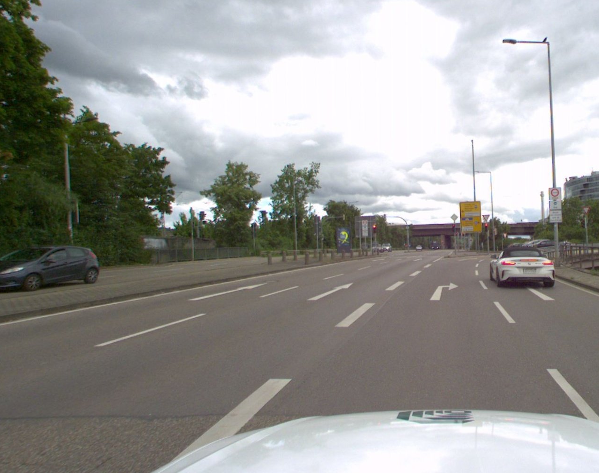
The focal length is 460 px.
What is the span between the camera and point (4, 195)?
985 inches

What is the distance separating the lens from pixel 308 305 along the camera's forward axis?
11271mm

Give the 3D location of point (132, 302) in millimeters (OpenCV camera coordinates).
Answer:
(-4021, 1698, 13475)

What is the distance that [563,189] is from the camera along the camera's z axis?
1909cm

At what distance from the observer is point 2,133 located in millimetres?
22954

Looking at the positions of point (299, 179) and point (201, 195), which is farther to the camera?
point (299, 179)

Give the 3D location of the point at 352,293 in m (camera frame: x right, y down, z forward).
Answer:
(1.65, 1.67, 13.65)

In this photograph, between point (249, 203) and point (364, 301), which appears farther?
point (249, 203)

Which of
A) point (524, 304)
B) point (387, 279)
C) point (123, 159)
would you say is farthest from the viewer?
point (123, 159)

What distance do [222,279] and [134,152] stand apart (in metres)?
19.6

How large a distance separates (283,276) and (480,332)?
14.6 metres

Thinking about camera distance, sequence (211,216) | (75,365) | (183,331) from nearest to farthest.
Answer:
(75,365) < (183,331) < (211,216)

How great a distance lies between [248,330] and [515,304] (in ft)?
19.8

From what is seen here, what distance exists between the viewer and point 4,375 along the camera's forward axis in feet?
21.3

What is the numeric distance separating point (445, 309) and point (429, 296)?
7.97 feet

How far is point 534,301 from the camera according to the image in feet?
33.6

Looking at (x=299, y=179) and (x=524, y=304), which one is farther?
(x=299, y=179)

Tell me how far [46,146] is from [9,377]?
17.7 metres

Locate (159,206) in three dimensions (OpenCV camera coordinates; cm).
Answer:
(-938, -213, 3703)

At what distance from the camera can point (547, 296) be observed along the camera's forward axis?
36.0 feet

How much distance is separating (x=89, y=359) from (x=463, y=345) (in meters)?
5.11

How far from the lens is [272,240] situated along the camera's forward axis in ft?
200

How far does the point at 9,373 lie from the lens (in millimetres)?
6747
